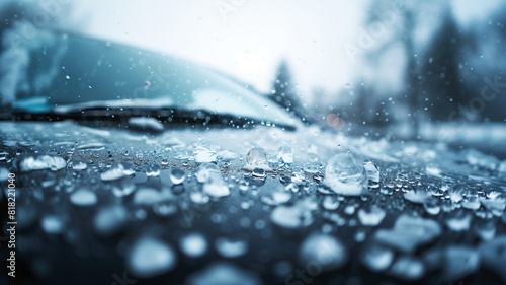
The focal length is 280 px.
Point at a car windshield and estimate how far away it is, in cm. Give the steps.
Position in the image: (125, 82)
Edges: (4, 56), (291, 119)
Size in pixels = sqrt((291 - 4)^2 + (119 - 56)^2) = 294 px
True size: about 90.0 cm
Distance = focal length * true size / size in pixels = 280 * 90.0 / 294 = 85.7 cm
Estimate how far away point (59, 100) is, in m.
0.843
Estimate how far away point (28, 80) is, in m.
0.907
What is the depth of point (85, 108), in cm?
81.6
